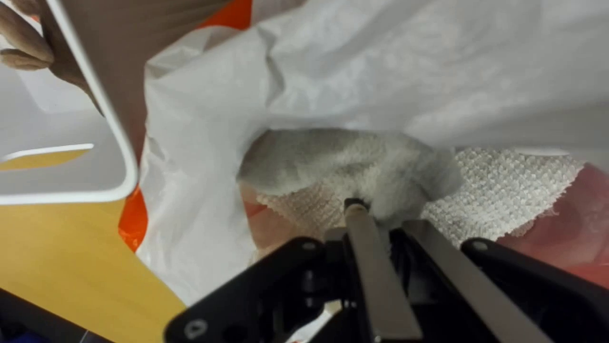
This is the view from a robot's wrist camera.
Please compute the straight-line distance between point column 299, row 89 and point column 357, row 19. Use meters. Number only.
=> 0.026
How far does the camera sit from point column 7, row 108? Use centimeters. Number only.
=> 34.7
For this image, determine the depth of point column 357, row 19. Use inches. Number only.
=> 3.5
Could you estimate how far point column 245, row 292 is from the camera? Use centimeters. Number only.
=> 9.4
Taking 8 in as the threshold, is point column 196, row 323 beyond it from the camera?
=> no
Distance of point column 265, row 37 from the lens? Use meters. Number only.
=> 0.098
